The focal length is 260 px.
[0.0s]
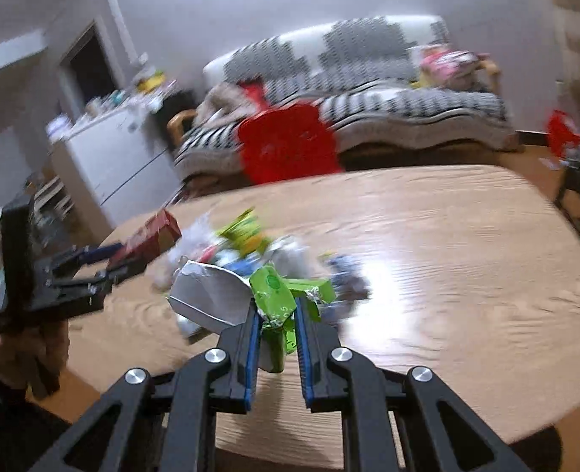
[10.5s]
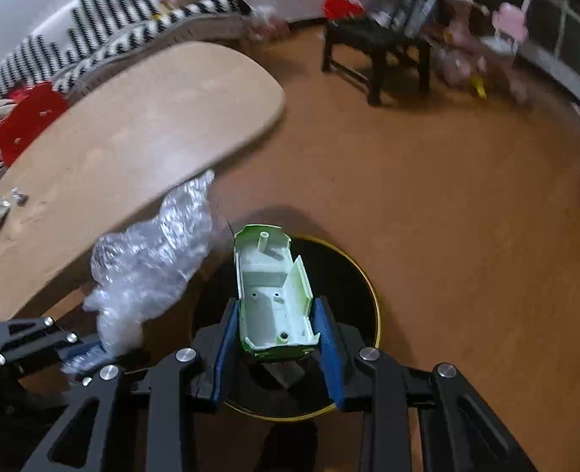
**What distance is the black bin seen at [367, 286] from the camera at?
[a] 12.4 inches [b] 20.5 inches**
[a]

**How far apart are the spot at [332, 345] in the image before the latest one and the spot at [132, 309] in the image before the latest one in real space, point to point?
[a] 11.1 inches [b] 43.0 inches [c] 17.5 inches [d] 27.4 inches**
[c]

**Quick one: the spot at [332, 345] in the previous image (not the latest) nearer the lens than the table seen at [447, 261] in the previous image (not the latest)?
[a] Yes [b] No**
[a]

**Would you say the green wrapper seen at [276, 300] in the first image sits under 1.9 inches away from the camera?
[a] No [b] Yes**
[a]

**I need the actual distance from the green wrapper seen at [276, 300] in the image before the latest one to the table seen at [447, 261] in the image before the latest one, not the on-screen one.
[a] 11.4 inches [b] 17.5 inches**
[a]

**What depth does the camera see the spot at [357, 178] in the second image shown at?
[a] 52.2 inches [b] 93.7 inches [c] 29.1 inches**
[c]

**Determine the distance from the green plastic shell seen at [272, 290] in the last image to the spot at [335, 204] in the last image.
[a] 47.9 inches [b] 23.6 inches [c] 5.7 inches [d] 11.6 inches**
[b]

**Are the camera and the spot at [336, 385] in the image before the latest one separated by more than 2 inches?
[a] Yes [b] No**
[a]

